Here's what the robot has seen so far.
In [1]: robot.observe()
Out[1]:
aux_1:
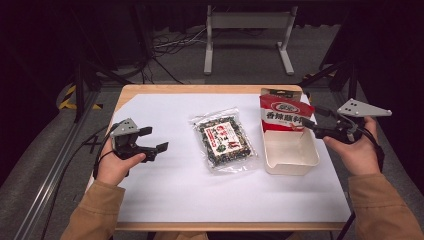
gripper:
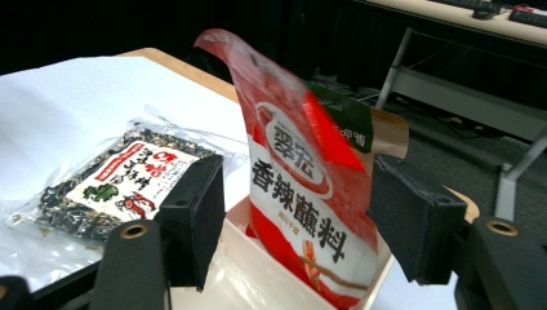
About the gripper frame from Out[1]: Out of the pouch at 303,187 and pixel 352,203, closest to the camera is pixel 352,203.
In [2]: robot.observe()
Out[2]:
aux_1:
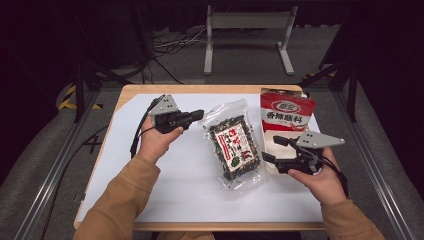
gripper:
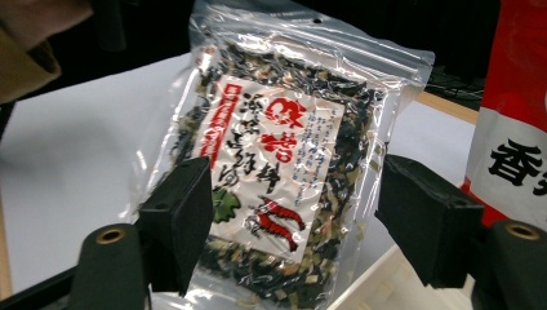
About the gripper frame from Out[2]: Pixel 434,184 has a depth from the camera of 8 centimetres.
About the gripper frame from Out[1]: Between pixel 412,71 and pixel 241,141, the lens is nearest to pixel 241,141.
